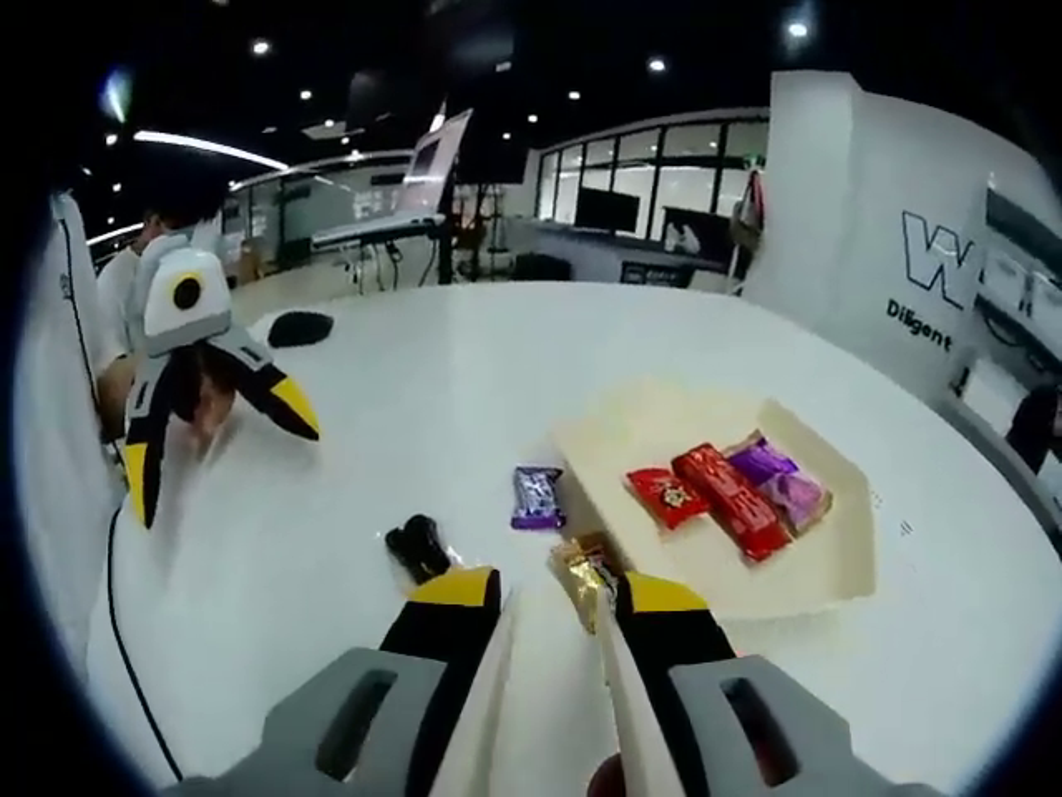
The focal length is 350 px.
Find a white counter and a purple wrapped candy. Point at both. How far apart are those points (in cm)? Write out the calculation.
White counter: at (415, 382), depth ≈ 28.9 cm
Purple wrapped candy: at (536, 495), depth ≈ 18.1 cm
Offset across the image ≈ 13.1 cm
Depth offset = 28.9 - 18.1 = 10.8 cm
Distance = √(offset across the image² + depth offset²) = √(13.1² + 10.8²) = 17.0 cm
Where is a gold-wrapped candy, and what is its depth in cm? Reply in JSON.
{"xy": [581, 567], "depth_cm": 14.6}
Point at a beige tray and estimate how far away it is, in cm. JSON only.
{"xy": [830, 573], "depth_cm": 13.2}
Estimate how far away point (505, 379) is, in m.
0.31
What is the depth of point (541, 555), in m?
0.16
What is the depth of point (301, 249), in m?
3.73
